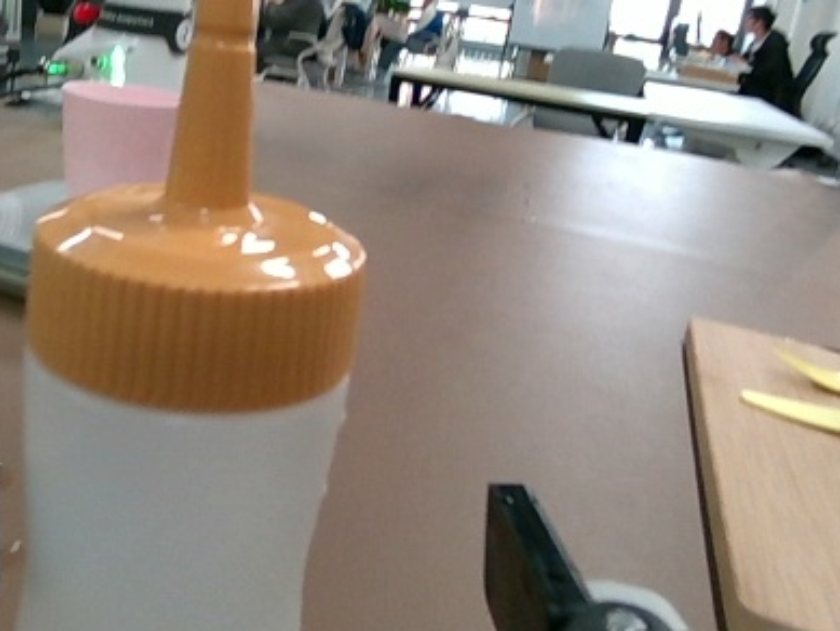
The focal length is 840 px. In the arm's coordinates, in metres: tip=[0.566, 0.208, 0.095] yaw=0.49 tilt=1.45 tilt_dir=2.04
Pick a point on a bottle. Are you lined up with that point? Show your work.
Bottle: pixel (195, 299)
Where the gripper would land if lowered straight down: below the image
Gap right in the image ≈ -0.011 m
Gap up in the image ≈ -0.042 m (measured in the arm's xy plane; from this camera angle, the point appears above the landing spot)
Image right, in the arm's axes = (cos(yaw), sin(yaw)) = (cos(0.49), sin(0.49)) = (0.882, 0.471)
Image up, in the arm's axes = (-sin(yaw), cos(yaw)) = (-0.471, 0.882)
Move = gap right × image right + gap up × image up = -0.011 × (0.882, 0.471) + (-0.042) × (-0.471, 0.882) = (0.010, -0.042) m
Target = tip + move = (0.566, 0.208) + (0.010, -0.042) = (0.576, 0.166) m
Length of the move = √(0.010² + (-0.042)²) = 0.043 m
Lined up (within 0.02 m)? 0.043 ≥ 0.02, so no
